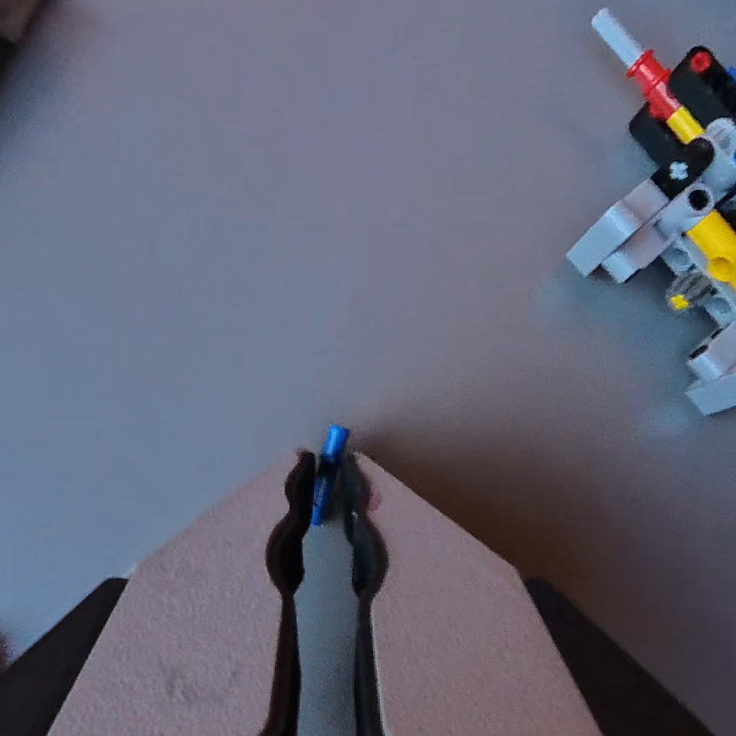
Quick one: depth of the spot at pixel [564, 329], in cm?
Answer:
About 18.1 centimeters
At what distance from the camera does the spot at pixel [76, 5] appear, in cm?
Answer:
About 19.0 centimeters
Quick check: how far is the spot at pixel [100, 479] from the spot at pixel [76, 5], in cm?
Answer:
About 12.5 centimeters
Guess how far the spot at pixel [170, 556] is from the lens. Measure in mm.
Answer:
About 94 millimeters
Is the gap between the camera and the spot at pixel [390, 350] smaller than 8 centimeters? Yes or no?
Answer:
No
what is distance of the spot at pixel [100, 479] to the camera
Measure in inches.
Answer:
About 5.8 inches
